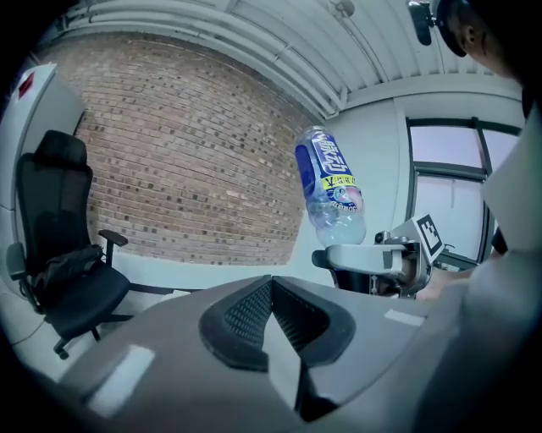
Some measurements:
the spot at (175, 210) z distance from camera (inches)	35.9
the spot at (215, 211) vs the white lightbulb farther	Not in the image
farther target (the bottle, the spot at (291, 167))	spot at (291, 167)
